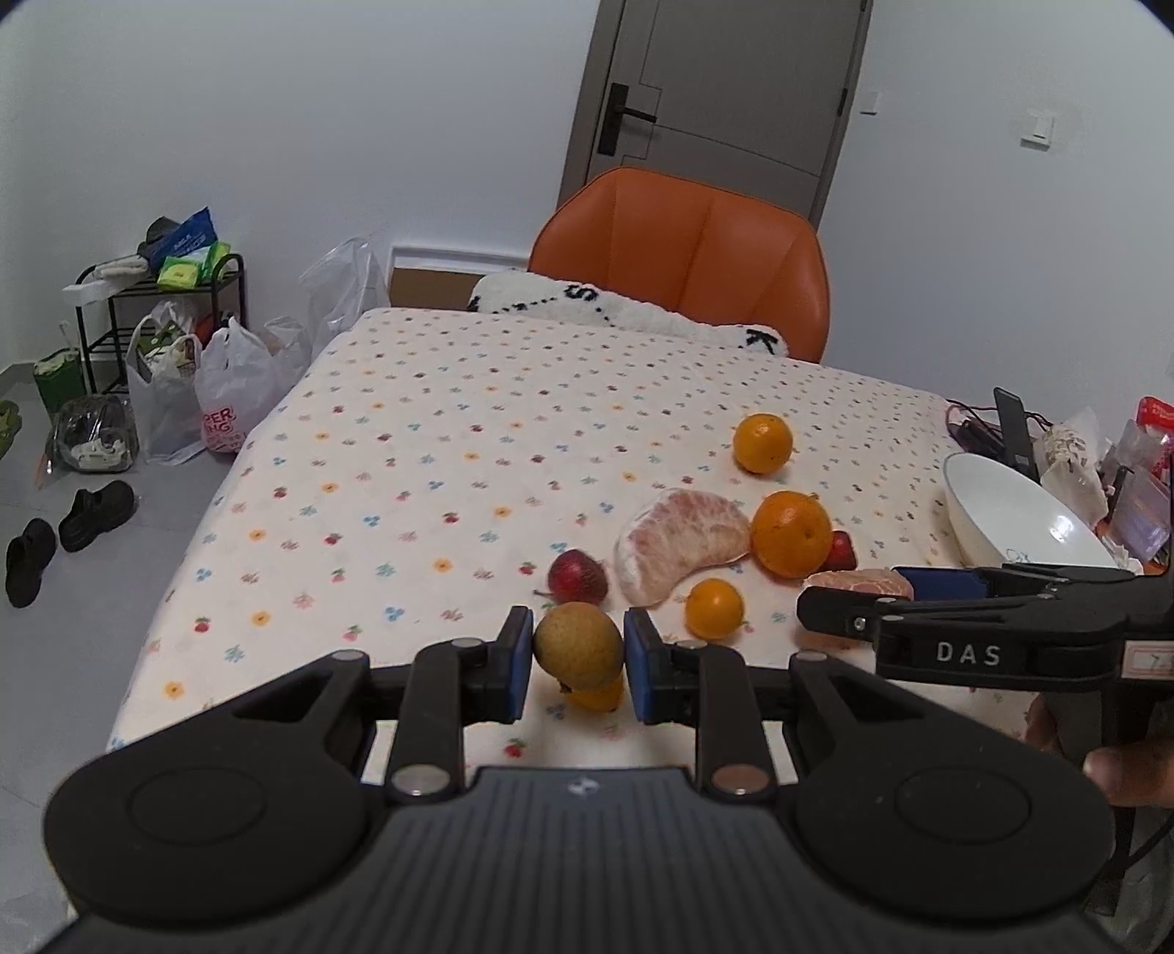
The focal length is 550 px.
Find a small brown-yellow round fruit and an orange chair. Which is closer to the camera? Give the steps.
Small brown-yellow round fruit: at (578, 644), depth ~ 14.0 cm
Orange chair: at (683, 249), depth ~ 82.1 cm
Compare the depths: 14.0 < 82.1
Closer: small brown-yellow round fruit
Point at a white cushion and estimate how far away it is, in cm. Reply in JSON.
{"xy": [632, 312], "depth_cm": 76.5}
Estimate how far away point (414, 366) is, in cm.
38.0
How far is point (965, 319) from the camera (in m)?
1.03
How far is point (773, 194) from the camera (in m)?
1.55
